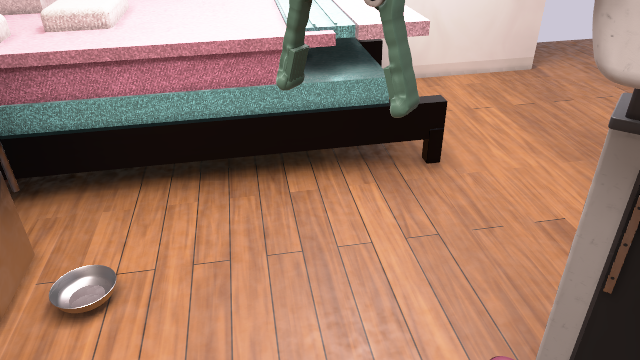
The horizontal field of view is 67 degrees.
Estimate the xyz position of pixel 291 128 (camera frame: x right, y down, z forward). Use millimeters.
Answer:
(-123, -222, 2082)

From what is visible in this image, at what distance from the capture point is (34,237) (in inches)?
73.14

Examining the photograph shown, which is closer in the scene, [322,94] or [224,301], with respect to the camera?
[224,301]

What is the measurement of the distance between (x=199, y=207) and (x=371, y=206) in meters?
0.714

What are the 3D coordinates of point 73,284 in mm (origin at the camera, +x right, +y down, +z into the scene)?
(-818, 347, 1604)

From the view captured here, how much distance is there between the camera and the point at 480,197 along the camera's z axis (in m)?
2.037

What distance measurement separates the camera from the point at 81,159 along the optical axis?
1.992 metres

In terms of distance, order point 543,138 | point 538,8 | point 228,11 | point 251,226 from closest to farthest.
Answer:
point 251,226, point 228,11, point 543,138, point 538,8

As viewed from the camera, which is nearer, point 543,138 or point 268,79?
point 268,79

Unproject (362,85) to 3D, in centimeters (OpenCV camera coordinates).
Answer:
(18.2, -40.6, 207.5)

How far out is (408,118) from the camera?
7.067 ft

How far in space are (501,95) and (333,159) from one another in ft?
4.376

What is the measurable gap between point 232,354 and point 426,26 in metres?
1.454

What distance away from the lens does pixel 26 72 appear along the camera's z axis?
183.2 cm

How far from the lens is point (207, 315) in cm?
149.9

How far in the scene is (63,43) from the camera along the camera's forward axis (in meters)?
1.884

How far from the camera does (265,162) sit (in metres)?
2.335

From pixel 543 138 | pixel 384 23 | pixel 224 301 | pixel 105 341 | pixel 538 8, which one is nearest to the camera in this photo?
pixel 384 23

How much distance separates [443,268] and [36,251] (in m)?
1.477

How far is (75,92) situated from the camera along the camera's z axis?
1900 mm

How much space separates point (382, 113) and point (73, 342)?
144.1 centimetres

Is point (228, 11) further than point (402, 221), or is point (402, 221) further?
point (228, 11)

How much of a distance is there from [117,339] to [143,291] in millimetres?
199
